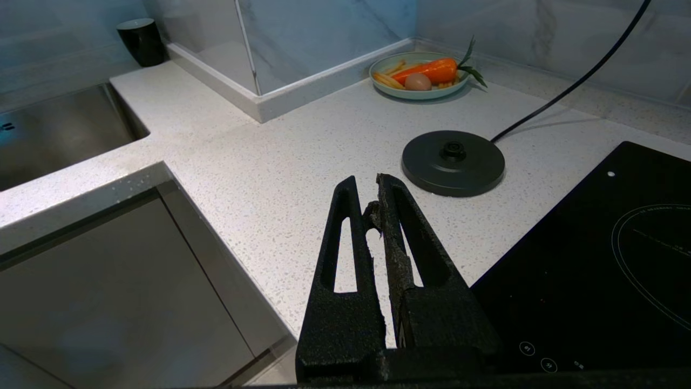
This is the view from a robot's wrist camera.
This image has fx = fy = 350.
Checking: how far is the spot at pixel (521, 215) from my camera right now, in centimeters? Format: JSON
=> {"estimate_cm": 41.7}
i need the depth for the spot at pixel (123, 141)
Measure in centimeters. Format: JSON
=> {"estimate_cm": 96.8}
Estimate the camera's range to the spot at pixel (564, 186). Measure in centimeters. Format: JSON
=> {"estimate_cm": 45.0}
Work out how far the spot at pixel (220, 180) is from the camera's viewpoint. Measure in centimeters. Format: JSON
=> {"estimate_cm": 51.6}
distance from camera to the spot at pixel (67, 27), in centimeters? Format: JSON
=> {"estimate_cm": 80.1}
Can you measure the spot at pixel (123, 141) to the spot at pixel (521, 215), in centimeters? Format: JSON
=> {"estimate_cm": 101.9}
